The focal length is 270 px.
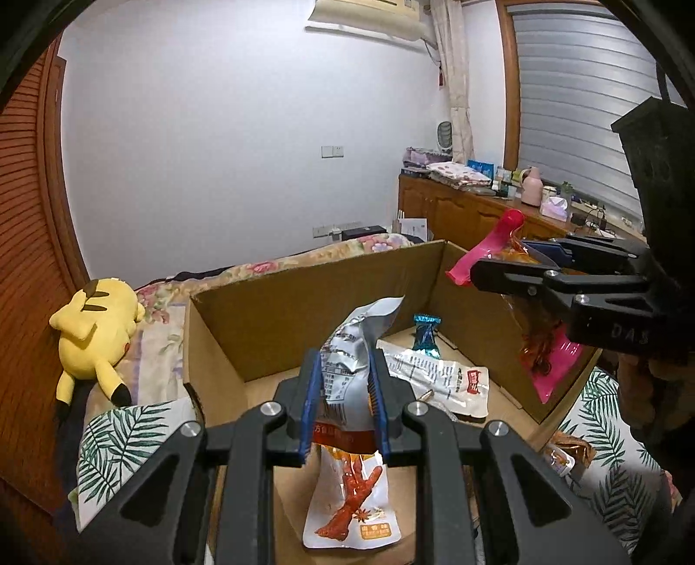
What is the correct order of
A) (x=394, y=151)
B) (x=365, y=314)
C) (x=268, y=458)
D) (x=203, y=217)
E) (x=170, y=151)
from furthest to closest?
(x=394, y=151)
(x=203, y=217)
(x=170, y=151)
(x=365, y=314)
(x=268, y=458)

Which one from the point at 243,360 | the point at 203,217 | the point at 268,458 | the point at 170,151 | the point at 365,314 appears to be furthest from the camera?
the point at 203,217

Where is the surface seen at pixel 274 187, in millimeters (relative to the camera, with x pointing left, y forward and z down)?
(490, 1707, -695)

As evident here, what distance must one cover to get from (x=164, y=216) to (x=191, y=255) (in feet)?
1.14

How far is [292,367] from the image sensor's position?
11.84 inches

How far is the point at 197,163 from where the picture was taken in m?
1.38

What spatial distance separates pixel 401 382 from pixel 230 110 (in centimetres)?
183.4

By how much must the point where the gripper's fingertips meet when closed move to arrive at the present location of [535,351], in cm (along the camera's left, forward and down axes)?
(-11.7, 0.0, 0.4)

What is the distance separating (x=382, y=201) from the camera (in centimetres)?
214.1

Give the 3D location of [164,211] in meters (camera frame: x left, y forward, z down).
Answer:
(1.191, 1.405, -0.510)

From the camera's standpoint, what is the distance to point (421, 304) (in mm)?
356

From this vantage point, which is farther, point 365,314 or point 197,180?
point 197,180

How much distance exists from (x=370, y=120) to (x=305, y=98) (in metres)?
0.53

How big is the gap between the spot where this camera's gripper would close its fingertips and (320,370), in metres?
0.02

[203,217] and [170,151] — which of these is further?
[203,217]

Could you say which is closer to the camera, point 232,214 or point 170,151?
point 170,151

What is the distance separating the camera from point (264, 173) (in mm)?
1621

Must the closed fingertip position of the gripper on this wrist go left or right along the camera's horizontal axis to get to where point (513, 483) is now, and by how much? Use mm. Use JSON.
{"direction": "right", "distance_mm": 43}

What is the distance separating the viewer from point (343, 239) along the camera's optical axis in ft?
6.83

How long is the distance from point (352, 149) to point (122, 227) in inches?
68.90

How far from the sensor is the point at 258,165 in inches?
62.12

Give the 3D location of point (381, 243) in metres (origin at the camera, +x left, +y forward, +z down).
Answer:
(-0.175, 1.290, -0.221)

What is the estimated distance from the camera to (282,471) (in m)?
0.19

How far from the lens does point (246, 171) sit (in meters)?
1.56

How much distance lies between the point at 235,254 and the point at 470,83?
2253mm

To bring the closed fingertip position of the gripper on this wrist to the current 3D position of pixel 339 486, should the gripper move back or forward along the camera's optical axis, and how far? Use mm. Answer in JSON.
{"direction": "forward", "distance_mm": 37}

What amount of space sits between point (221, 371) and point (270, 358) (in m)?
0.07
